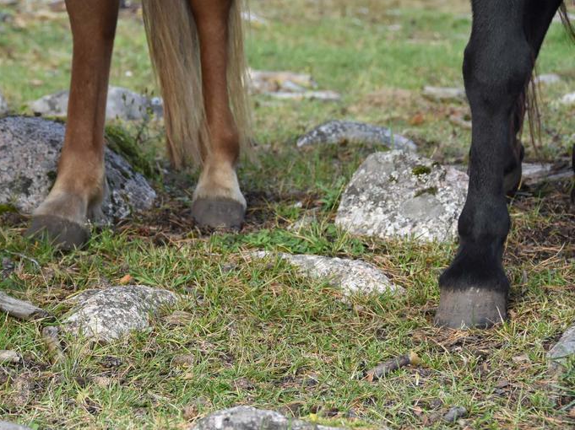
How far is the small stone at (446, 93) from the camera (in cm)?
1479.7
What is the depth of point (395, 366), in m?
4.840
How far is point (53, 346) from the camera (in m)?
5.105
